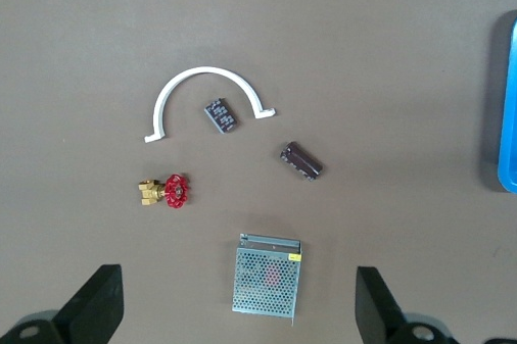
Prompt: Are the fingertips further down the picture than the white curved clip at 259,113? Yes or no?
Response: yes

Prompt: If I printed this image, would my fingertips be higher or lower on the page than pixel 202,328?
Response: higher

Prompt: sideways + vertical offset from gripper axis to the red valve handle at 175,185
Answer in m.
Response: left: 0.123 meters and down: 0.045 meters

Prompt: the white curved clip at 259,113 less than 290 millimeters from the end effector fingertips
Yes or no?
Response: no

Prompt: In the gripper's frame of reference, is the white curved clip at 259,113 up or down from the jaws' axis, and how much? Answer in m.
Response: up: 0.062 meters

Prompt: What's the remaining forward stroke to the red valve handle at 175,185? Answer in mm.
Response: approximately 429 millimeters

